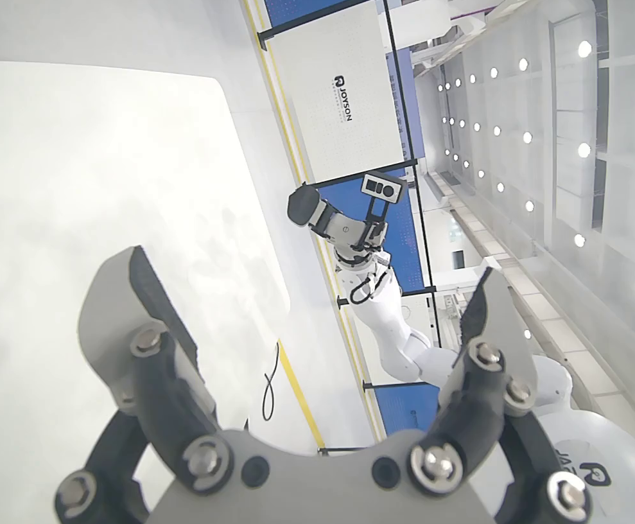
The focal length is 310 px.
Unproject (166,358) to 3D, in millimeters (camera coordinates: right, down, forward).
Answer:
(-35, 22, 71)

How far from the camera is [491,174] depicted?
21.570 ft

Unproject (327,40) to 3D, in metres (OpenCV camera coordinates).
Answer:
(0.084, -1.965, 2.637)

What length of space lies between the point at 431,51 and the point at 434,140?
1894 mm

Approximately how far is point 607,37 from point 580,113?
3.325ft

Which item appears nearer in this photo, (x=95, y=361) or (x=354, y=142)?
(x=95, y=361)

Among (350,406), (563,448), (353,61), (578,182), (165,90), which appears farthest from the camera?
(578,182)

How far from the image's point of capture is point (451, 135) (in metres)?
6.768

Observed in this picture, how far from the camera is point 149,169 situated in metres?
0.429

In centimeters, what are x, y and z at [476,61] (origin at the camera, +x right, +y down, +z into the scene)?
(329.2, -413.5, 601.6)

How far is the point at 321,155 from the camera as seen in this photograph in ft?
10.200

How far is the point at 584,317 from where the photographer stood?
15.506 ft

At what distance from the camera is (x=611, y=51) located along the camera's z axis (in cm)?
350.2

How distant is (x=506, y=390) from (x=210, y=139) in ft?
2.076

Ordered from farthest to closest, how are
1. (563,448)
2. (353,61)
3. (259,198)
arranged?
(353,61), (259,198), (563,448)

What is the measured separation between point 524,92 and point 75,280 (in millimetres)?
6952

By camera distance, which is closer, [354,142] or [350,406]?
[354,142]

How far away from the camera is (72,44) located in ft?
3.153

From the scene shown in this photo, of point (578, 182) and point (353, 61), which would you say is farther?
point (578, 182)

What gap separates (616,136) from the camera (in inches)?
147.16

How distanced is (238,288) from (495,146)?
24.045ft

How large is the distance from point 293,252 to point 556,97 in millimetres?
5159

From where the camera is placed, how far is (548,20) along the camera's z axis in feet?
13.971
